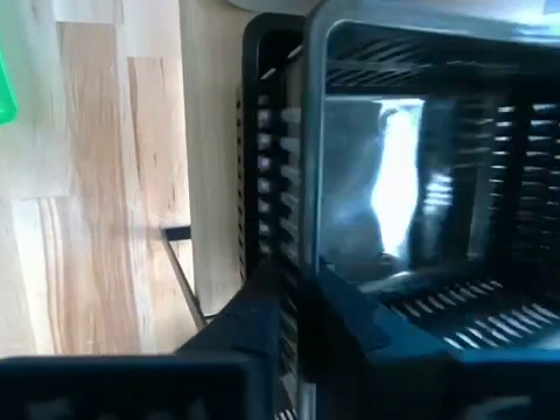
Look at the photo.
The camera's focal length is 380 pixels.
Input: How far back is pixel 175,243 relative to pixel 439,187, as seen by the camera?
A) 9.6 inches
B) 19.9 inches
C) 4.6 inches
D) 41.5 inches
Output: C)
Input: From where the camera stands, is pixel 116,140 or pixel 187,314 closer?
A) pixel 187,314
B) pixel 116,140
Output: B)
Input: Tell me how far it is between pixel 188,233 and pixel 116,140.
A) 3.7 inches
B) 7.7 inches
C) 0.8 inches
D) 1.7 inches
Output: A)
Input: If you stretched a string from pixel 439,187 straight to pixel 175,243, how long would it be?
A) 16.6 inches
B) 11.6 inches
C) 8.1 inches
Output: C)
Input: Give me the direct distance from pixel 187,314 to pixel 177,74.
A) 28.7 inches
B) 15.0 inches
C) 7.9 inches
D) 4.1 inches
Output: C)
